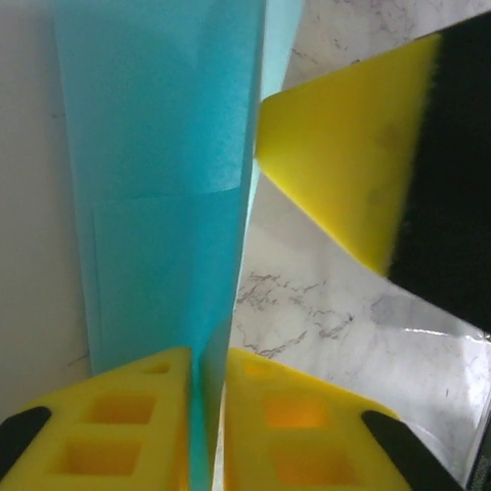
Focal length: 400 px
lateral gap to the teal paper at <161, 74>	Left 10 millimeters.
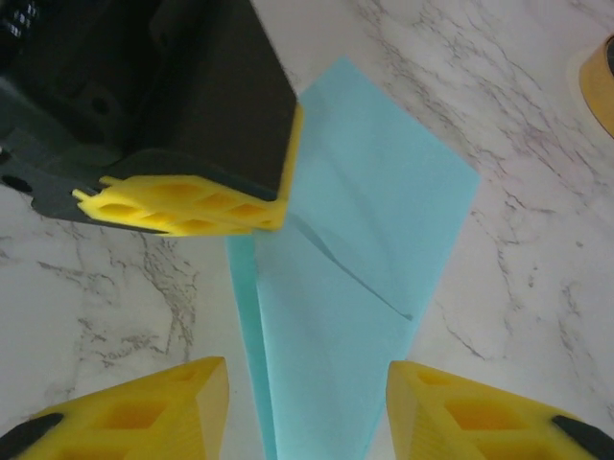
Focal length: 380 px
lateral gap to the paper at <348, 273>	Right 16 millimeters.
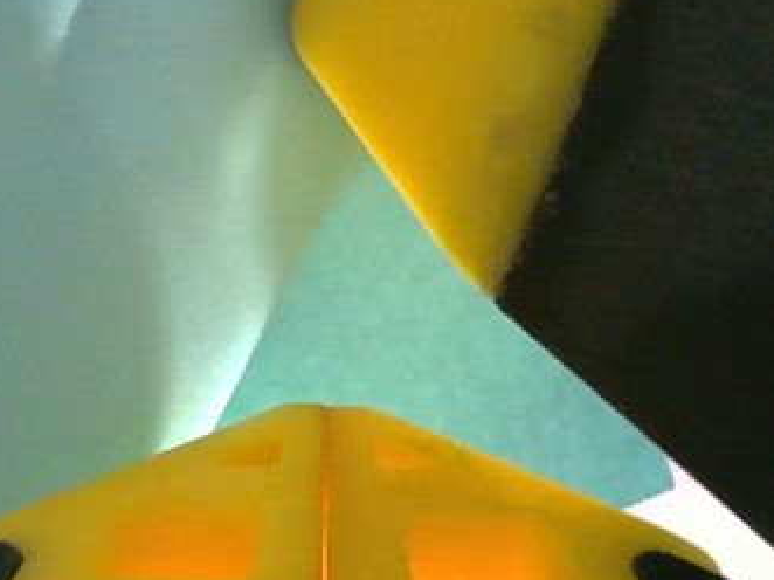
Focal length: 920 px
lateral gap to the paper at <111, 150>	Left 21 millimeters.
